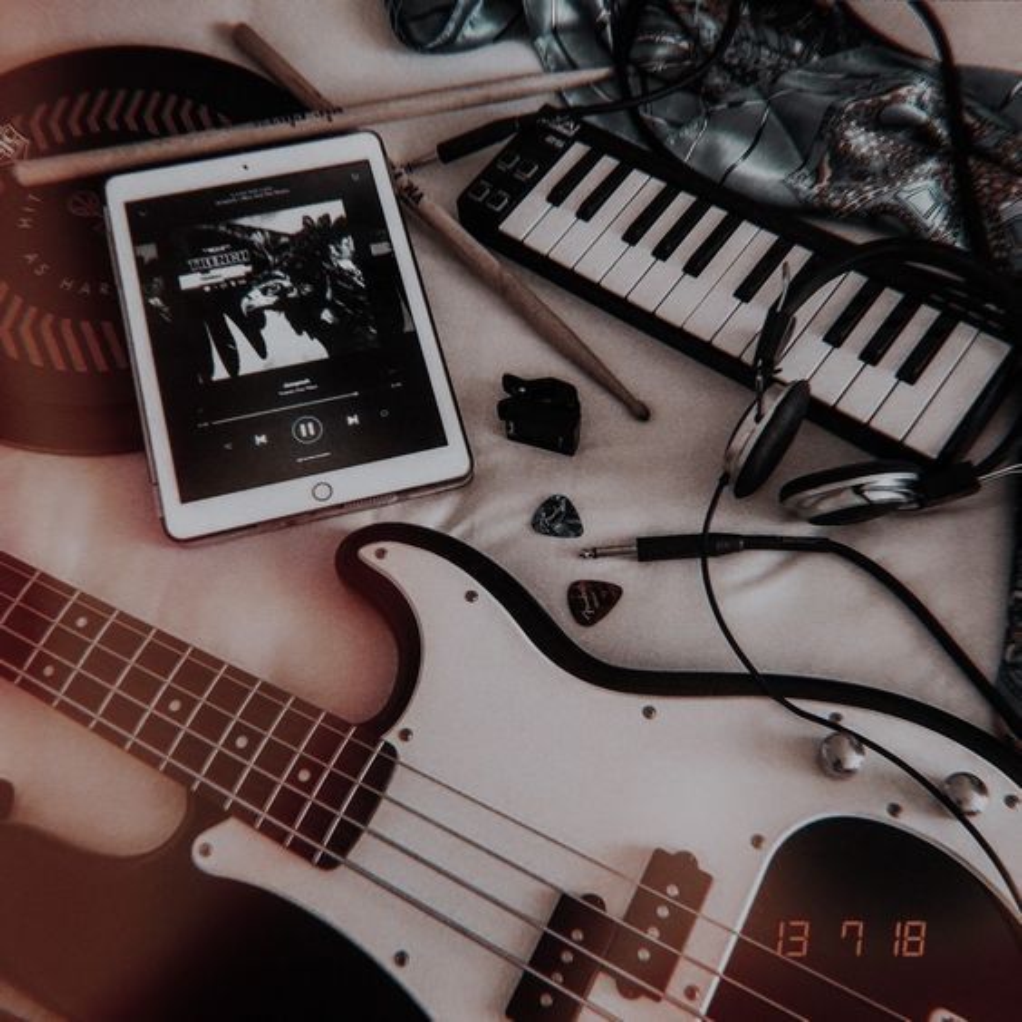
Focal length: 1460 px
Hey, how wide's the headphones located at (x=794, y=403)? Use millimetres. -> 170 millimetres
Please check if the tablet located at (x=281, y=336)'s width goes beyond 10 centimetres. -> yes
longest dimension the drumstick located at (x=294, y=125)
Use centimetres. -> 37.6 centimetres
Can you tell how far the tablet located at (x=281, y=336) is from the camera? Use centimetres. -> 85.8 centimetres
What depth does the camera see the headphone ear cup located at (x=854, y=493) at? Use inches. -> 31.0 inches
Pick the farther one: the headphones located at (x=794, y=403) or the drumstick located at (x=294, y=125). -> the drumstick
